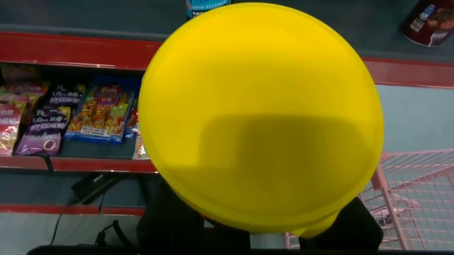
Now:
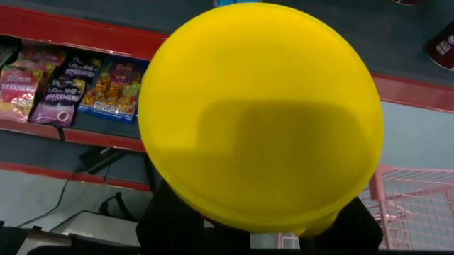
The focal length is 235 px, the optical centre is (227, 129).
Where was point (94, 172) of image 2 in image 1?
[88, 202]
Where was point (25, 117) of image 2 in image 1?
[10, 150]
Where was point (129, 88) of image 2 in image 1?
[116, 109]
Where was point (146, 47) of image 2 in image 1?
[124, 55]
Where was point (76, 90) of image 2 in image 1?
[61, 117]
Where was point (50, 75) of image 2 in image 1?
[33, 106]
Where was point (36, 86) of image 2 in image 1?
[20, 118]
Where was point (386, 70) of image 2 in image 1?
[367, 52]
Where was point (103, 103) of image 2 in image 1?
[90, 126]
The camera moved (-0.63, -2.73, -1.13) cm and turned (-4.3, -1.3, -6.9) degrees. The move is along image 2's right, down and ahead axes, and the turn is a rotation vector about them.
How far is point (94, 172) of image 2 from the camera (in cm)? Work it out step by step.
Same point in image 1: (88, 202)
Lens distortion: small
With the camera's turn undone = (88, 202) rotated by (4.3, 1.3, 6.9) degrees = (91, 166)
Shift in y = 166 - 172 = -6 px, too small to triangulate
Depth: about 101.7 cm
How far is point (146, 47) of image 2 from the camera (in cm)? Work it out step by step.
Same point in image 1: (124, 55)
Lens distortion: small
With the camera's turn undone = (124, 55) rotated by (4.3, 1.3, 6.9) degrees = (138, 24)
Shift in y = 24 - 47 = -23 px
Pixels from centre = 24 - 129 = -105 px
Depth = (focal length * move down - pixels from centre * move ahead) / shift = (235 * (-2.73) - (-105) * (-1.13)) / (-23) = (-641.55 - 118.65) / (-23) = -760.2 / (-23) = 33.1 cm
